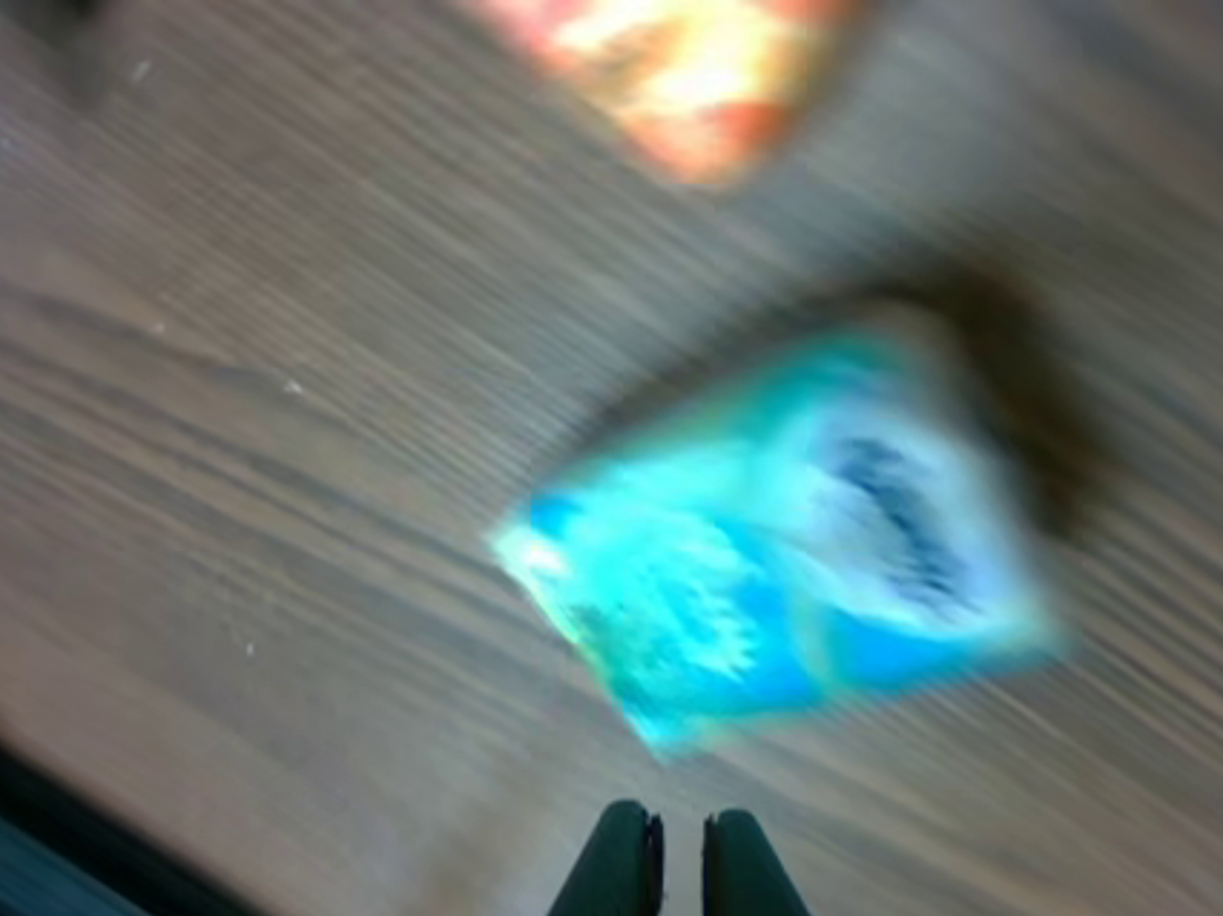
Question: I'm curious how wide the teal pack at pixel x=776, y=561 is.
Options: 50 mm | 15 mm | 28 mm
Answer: 50 mm

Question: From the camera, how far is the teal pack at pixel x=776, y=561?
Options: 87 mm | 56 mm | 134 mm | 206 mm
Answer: 134 mm

